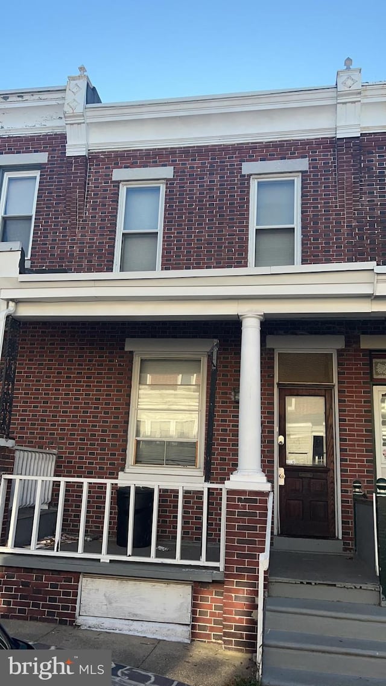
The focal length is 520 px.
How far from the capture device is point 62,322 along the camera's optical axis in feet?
26.3

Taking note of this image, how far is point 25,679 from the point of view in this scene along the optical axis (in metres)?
3.01

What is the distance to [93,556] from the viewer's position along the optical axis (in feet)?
18.1

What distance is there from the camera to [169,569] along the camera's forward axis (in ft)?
17.3

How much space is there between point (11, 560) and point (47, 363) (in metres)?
3.11

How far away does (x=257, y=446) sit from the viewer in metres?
5.42

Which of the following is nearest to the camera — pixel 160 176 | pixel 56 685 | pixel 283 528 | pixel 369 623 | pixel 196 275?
pixel 56 685

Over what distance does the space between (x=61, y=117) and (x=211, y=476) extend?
640cm

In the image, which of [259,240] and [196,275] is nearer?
[196,275]

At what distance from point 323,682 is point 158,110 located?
7.99 meters

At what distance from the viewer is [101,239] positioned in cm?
838

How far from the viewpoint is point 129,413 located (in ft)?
25.1

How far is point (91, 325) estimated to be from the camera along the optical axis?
7.91m

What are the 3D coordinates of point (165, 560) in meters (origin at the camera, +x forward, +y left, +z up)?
(5.36, 0.28, -2.23)

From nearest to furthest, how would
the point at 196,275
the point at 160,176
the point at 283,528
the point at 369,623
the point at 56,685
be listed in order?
1. the point at 56,685
2. the point at 369,623
3. the point at 196,275
4. the point at 283,528
5. the point at 160,176

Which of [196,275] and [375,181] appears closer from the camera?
[196,275]

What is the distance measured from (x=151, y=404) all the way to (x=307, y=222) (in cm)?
359

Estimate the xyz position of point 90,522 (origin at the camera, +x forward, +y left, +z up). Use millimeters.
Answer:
(7340, 1438, -2518)

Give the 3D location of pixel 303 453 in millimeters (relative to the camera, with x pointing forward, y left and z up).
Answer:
(7281, -1536, -1536)

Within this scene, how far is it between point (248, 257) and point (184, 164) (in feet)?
6.46

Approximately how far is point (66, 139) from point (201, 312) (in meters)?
4.85

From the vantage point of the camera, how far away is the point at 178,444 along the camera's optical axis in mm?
7539

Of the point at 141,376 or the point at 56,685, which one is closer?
the point at 56,685
